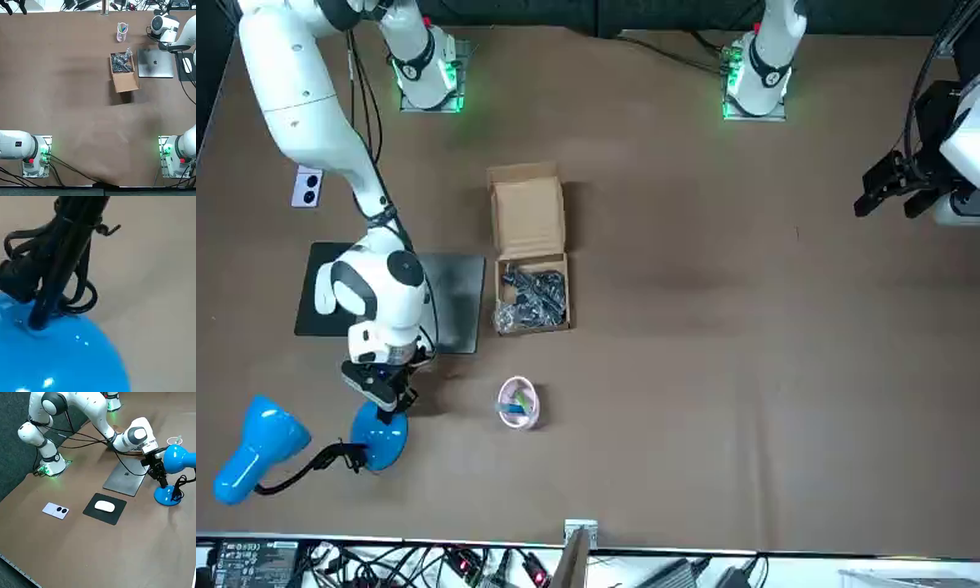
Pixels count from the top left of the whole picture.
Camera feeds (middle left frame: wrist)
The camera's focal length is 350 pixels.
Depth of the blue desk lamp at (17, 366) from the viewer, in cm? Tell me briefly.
Its depth is about 21.1cm.
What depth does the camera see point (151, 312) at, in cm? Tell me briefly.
That's 29.1cm.
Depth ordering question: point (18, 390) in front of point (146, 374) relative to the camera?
Yes.
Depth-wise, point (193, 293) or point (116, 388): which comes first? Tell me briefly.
Point (116, 388) is nearer the lens.
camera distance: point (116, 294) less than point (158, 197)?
Yes.
